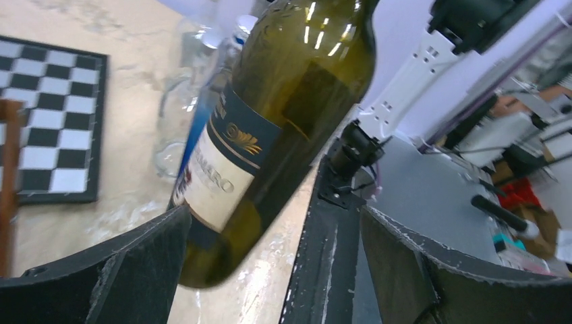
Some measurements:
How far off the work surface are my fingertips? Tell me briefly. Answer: The tips are 30.0 centimeters up.
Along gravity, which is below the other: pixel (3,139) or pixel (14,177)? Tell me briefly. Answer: Pixel (14,177) is lower.
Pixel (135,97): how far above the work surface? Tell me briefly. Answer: Its height is 0.0 centimeters.
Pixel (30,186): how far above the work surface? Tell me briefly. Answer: It's 2.1 centimeters up.
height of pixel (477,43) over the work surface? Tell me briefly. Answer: It's 35.5 centimeters up.
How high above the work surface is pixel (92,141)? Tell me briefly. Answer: It's 2.1 centimeters up.
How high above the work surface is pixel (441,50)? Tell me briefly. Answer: Its height is 32.3 centimeters.
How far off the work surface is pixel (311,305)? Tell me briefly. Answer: Its height is 0.0 centimeters.
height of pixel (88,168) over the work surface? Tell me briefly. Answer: Its height is 2.1 centimeters.
